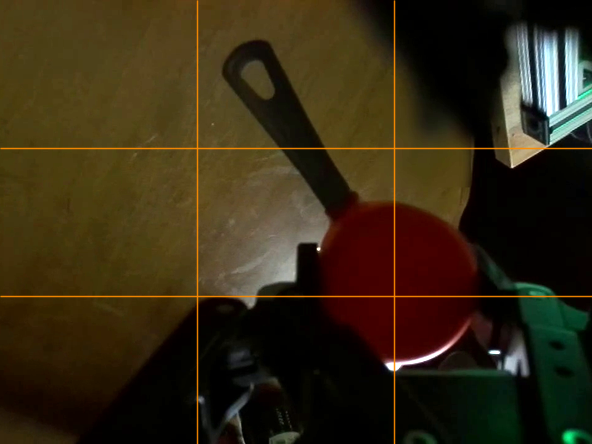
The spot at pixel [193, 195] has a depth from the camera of 15.3 inches.
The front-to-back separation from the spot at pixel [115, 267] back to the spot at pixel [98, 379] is 2.5 inches.
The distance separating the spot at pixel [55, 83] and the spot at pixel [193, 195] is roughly 5.1 inches.
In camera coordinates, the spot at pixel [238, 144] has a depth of 14.8 inches.
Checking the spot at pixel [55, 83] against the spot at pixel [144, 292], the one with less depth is the spot at pixel [55, 83].
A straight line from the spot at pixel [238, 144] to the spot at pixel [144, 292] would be 6.6 inches long.
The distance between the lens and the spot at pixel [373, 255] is 5.6 inches.
